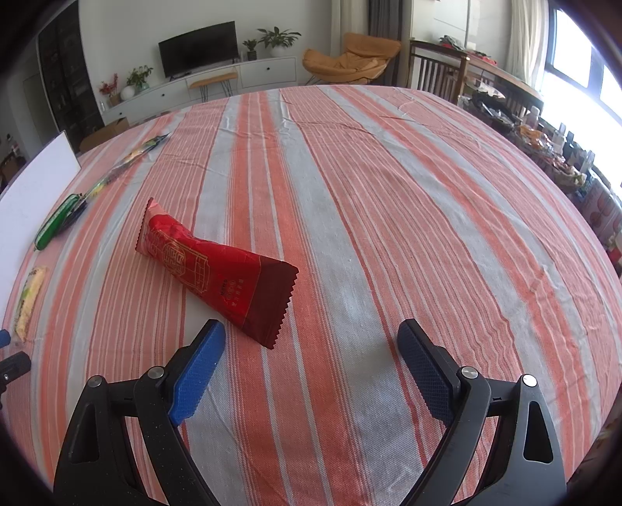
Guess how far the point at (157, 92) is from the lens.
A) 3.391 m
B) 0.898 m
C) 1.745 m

C) 1.745 m

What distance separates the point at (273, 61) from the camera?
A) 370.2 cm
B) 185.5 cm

B) 185.5 cm

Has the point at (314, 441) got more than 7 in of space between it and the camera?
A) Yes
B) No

B) No

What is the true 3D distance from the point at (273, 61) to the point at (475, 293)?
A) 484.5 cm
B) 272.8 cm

B) 272.8 cm

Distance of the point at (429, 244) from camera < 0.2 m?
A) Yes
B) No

A) Yes

